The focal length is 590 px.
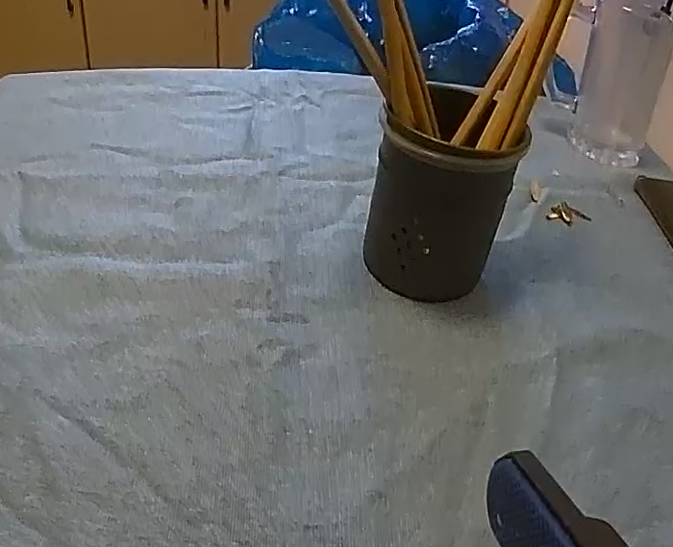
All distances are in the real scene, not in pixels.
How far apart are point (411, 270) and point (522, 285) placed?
83 millimetres

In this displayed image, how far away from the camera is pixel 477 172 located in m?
0.284

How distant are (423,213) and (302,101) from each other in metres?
0.277

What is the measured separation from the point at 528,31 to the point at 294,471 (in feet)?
0.843

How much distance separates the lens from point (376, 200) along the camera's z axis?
0.330m

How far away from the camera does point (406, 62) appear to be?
0.288 meters

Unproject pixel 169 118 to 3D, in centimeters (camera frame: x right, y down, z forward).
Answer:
(-14.2, -13.5, 48.6)

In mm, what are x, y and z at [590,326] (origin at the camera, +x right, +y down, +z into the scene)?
(157, 31, 339)

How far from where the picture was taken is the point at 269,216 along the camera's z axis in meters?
0.387

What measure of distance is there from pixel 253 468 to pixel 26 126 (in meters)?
0.390

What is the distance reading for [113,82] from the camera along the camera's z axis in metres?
0.549

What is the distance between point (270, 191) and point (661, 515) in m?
0.319

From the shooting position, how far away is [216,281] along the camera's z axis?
33.0 centimetres

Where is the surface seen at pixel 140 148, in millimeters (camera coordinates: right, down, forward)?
(-153, -100, 443)

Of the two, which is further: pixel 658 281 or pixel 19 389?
pixel 658 281

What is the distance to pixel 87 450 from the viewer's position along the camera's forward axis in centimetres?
23.3

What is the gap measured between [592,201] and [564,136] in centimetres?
12.2

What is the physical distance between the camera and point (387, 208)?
318mm

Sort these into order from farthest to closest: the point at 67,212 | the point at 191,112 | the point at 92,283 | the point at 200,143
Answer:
the point at 191,112 > the point at 200,143 > the point at 67,212 > the point at 92,283

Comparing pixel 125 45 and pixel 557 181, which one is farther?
pixel 125 45

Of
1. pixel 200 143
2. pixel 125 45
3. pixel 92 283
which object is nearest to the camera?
pixel 92 283

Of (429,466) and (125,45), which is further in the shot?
(125,45)

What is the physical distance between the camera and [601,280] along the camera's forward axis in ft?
1.236
